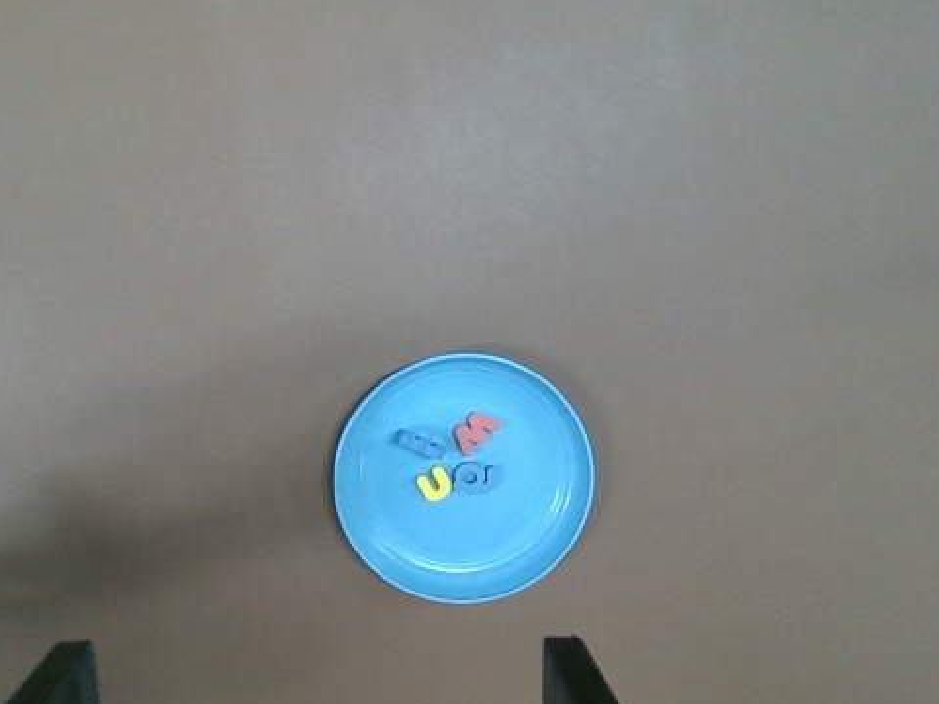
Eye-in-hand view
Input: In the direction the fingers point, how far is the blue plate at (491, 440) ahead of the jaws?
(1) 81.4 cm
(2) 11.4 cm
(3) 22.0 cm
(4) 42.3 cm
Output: (4) 42.3 cm
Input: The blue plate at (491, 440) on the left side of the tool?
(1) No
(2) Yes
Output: (1) No
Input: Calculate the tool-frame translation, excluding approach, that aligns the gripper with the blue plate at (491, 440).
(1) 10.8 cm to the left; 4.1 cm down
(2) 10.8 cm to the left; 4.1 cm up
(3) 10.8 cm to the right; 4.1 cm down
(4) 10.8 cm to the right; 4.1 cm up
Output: (3) 10.8 cm to the right; 4.1 cm down
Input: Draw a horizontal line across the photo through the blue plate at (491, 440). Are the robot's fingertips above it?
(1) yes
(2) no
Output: (2) no
